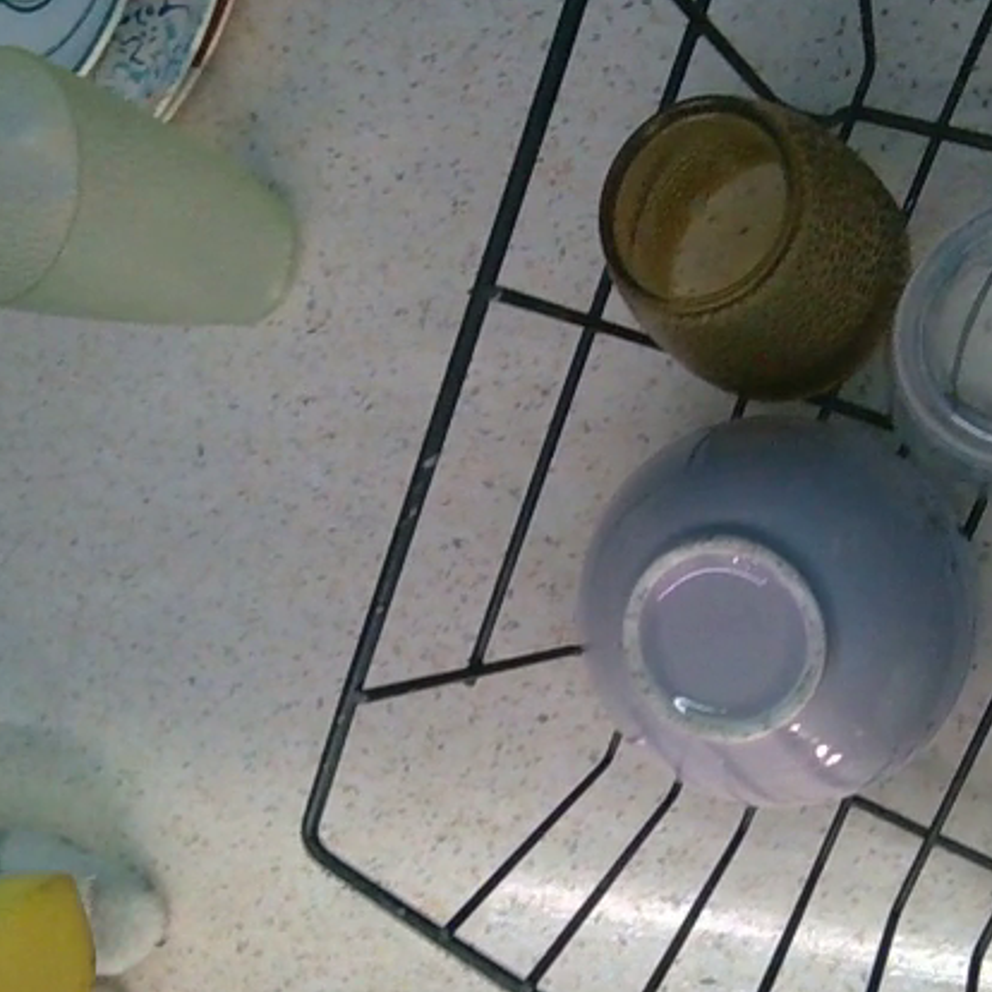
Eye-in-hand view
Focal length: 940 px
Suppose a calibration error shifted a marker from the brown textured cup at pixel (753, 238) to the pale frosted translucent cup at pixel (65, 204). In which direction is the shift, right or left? left
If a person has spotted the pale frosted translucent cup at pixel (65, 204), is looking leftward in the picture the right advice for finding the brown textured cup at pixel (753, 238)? no
